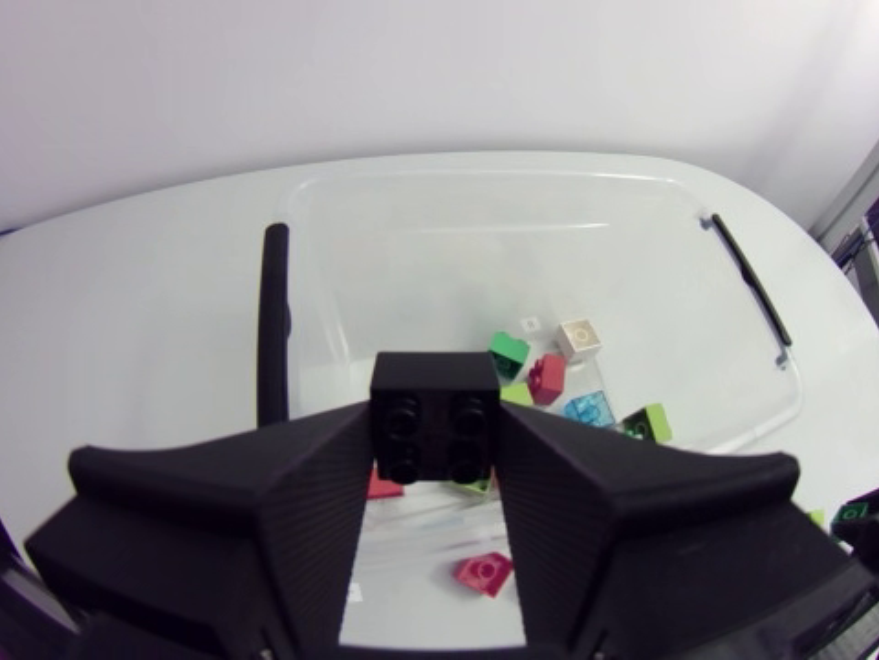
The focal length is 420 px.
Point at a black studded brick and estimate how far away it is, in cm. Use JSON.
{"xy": [434, 413], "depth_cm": 9.8}
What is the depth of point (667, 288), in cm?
28.5
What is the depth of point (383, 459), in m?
0.100
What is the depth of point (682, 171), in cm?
60.1
